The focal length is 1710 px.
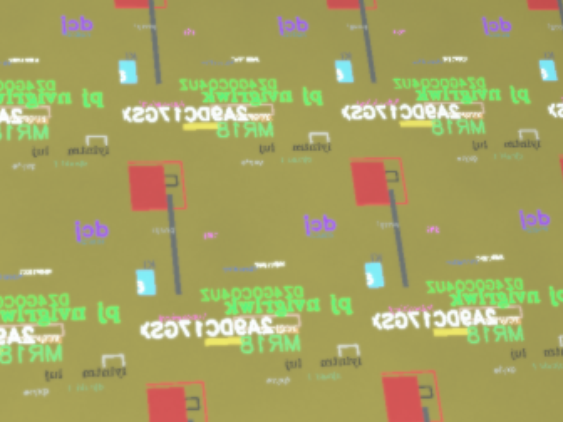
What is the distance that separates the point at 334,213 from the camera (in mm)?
401

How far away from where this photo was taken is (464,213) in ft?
1.34

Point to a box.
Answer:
(327, 243)

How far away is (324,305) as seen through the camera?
39.1cm

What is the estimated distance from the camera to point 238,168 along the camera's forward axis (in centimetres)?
40.0

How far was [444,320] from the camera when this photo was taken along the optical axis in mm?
396

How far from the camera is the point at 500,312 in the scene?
400 mm

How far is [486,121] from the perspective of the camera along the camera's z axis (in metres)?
0.42

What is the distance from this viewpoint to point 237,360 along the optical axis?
381 mm
